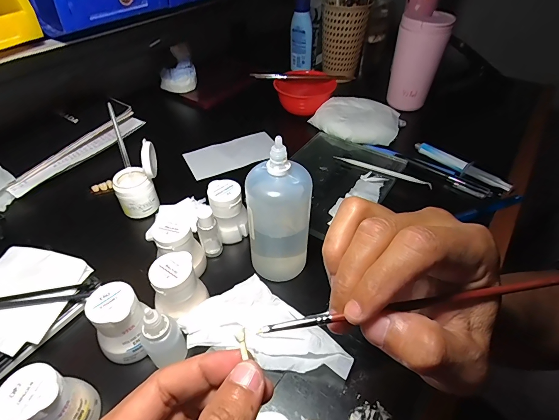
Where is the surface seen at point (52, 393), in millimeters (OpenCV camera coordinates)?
(-149, 120, 217)

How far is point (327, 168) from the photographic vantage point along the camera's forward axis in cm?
47.7

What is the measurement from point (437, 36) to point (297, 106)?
0.236m

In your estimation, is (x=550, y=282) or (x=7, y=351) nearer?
(x=550, y=282)

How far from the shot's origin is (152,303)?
0.313 meters

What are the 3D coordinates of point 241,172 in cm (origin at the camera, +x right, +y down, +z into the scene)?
(-5.7, -5.7, 50.2)

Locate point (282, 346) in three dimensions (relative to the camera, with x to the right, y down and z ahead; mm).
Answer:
(2, 120, 294)

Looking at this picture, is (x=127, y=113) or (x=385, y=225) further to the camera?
(x=127, y=113)

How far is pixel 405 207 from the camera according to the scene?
0.493m

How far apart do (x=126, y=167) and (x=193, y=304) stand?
0.202m

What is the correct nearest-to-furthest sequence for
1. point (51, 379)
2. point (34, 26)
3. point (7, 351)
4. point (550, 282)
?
1. point (550, 282)
2. point (51, 379)
3. point (7, 351)
4. point (34, 26)

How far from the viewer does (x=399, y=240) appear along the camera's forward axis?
15.1 centimetres

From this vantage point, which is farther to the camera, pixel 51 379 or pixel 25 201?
pixel 25 201

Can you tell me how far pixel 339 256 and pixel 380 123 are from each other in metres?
0.394

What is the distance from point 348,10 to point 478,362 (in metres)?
0.617

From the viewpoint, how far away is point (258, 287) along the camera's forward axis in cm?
32.6

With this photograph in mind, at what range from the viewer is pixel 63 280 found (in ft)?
1.055

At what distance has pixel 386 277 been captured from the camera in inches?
5.79

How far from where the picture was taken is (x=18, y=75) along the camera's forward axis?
52.6cm

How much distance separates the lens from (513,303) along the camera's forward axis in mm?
239

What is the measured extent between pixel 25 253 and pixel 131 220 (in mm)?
111

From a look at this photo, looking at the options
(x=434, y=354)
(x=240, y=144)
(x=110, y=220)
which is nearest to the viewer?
(x=434, y=354)

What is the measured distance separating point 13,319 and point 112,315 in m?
0.115
